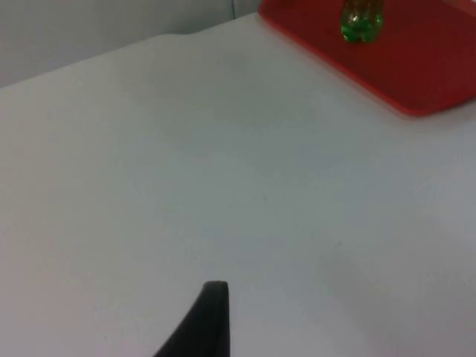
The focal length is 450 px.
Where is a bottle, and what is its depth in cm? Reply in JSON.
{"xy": [362, 21], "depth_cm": 64.6}
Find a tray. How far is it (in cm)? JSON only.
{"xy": [416, 67], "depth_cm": 62.5}
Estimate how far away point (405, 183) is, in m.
0.499
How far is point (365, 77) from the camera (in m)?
0.619
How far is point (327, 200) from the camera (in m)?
0.493
